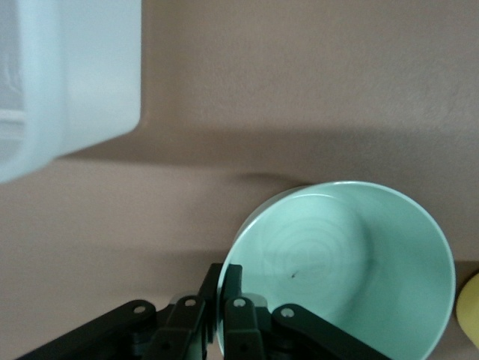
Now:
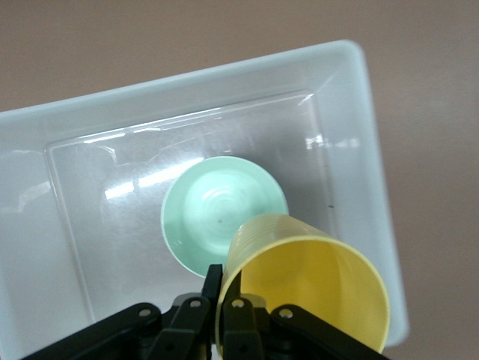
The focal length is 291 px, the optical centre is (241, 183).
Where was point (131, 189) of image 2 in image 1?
out of view
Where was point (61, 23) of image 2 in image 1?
out of view
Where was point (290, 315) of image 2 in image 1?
on the gripper
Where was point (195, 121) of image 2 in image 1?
out of view
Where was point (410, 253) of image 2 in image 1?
[278, 118]
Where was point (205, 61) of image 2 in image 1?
out of view
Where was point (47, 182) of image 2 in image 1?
out of view
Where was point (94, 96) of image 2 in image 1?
out of view
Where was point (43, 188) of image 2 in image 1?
out of view
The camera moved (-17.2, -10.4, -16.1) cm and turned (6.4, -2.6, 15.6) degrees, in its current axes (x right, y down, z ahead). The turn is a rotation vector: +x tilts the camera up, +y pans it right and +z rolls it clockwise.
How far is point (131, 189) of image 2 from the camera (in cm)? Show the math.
Match in image 1: out of view, so can't triangulate
Depth ~ 32.1 cm
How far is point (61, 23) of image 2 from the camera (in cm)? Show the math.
Match in image 1: out of view, so can't triangulate
Depth ~ 30.7 cm
